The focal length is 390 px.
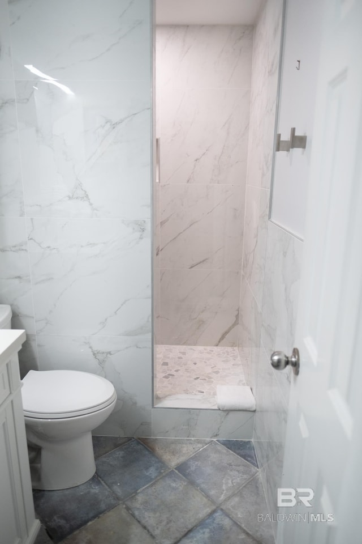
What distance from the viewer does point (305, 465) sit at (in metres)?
0.92

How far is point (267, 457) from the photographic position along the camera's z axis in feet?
5.80

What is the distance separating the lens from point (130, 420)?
2203 mm

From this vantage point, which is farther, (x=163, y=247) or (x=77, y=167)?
(x=163, y=247)

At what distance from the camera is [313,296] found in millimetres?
907

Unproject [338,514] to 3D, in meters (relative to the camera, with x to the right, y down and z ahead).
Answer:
(0.28, 0.43, 0.69)

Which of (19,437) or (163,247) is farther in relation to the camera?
(163,247)

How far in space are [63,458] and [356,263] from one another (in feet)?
5.52

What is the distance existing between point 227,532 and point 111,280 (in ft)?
4.13

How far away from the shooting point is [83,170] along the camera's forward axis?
1.92 m

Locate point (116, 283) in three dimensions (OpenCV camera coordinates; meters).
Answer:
(-0.34, 0.06, 2.04)

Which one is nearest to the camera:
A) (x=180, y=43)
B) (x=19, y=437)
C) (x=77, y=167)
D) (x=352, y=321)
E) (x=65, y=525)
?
(x=352, y=321)

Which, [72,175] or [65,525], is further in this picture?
[72,175]

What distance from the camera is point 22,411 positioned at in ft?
4.68

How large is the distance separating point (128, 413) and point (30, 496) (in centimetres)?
74

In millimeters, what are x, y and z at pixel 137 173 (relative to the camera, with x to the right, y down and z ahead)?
(-214, -486, 1910)

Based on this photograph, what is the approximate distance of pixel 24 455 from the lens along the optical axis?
142cm

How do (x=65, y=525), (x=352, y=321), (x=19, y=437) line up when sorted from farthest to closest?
1. (x=65, y=525)
2. (x=19, y=437)
3. (x=352, y=321)

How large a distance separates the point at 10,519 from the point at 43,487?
1.68 feet

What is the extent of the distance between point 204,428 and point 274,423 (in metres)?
0.63

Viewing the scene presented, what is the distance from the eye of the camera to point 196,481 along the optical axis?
1877 millimetres

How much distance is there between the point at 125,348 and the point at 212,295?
1.07m

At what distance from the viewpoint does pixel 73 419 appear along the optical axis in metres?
1.67
